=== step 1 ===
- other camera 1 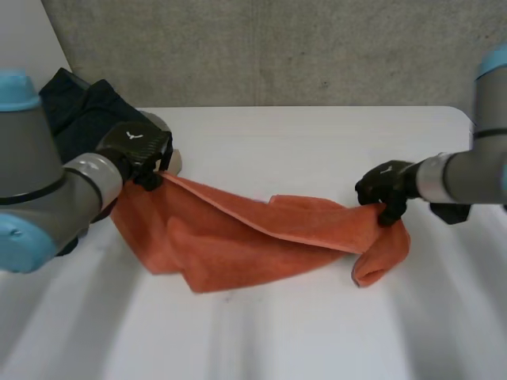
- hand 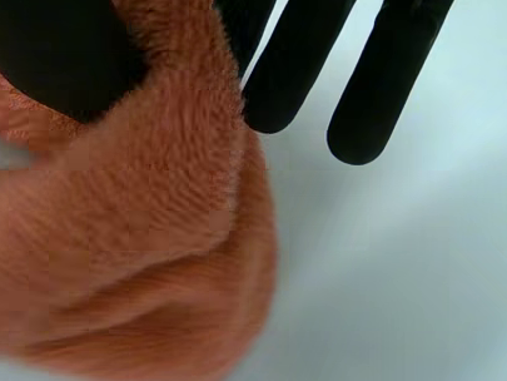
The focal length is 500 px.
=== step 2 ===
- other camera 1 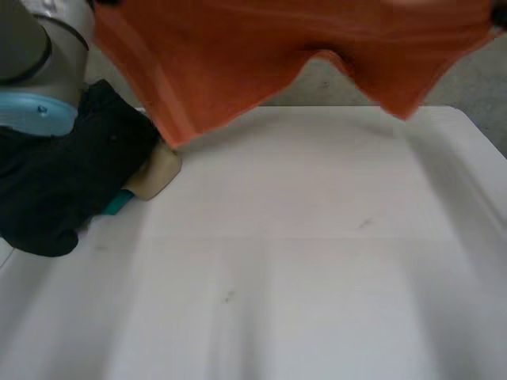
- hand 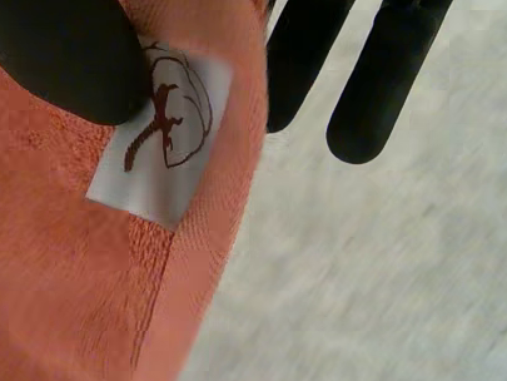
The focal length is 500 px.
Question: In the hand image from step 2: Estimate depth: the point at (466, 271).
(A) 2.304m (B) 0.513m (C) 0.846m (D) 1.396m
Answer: B

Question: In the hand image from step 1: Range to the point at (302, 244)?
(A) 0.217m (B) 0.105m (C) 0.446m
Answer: A

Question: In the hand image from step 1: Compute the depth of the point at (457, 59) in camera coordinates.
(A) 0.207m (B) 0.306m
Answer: B

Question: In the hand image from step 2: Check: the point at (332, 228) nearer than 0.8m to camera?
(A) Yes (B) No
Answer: A

